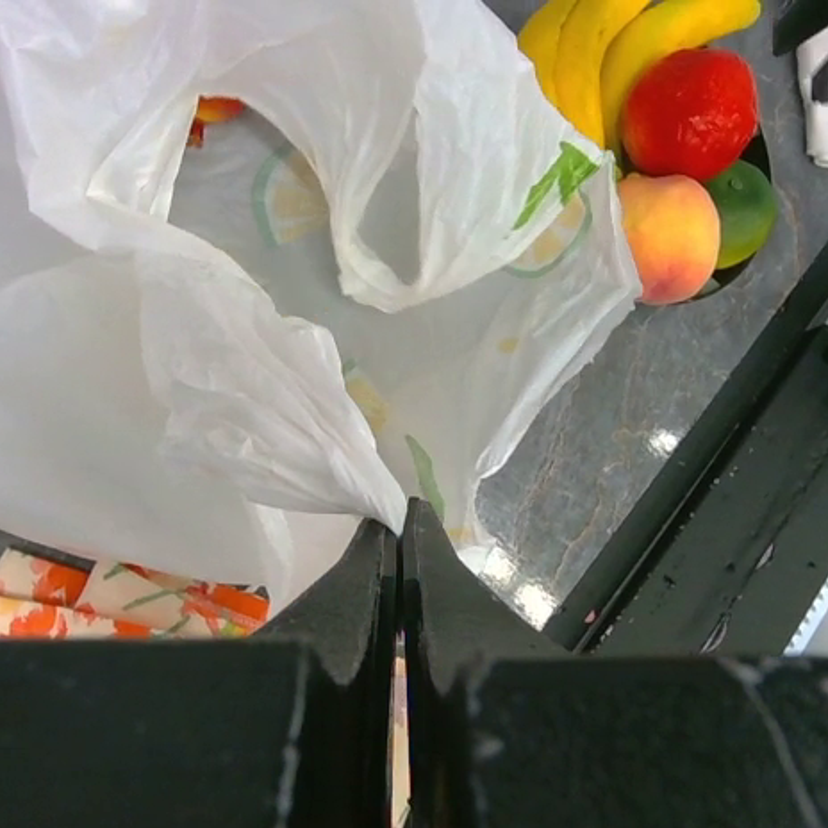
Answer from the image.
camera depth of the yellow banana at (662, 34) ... 0.42 m
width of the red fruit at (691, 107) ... 0.08 m
